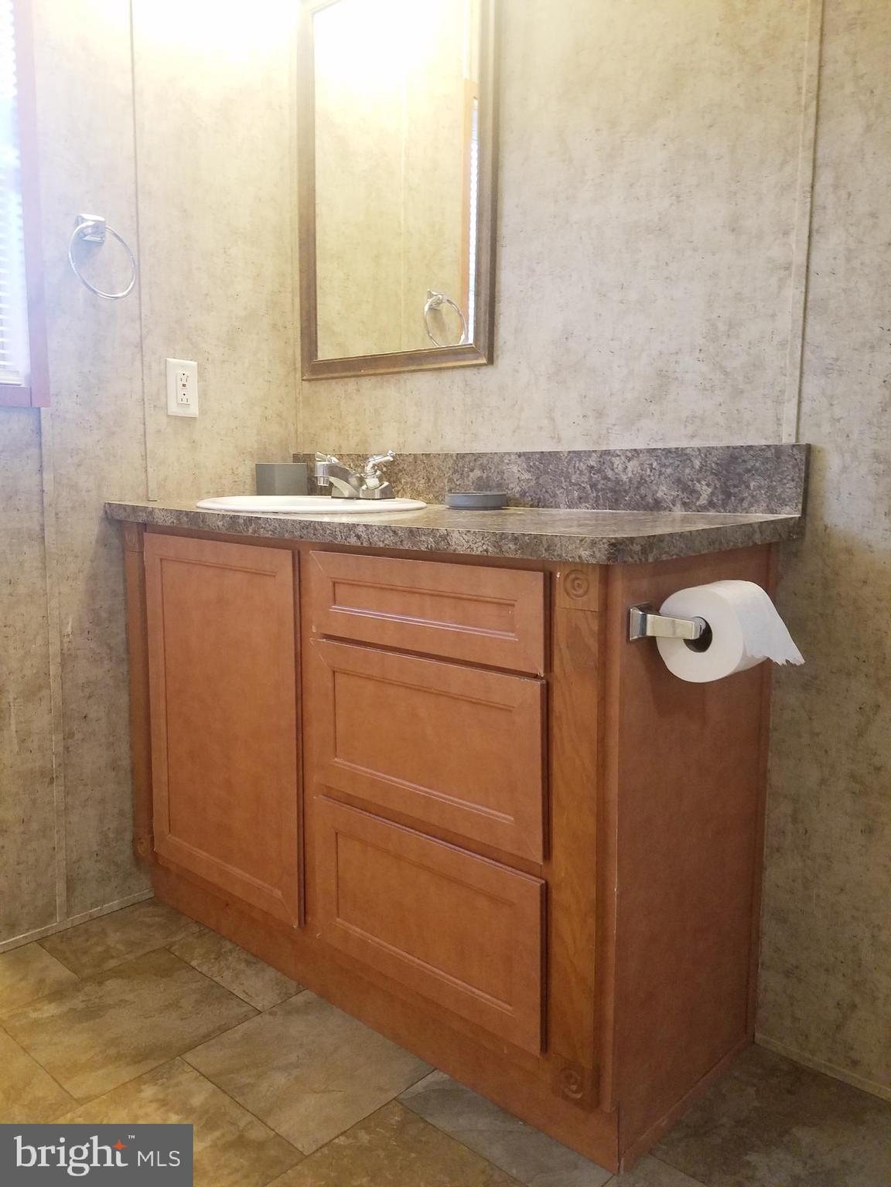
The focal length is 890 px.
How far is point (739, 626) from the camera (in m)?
0.984
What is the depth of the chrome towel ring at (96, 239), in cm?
163.4
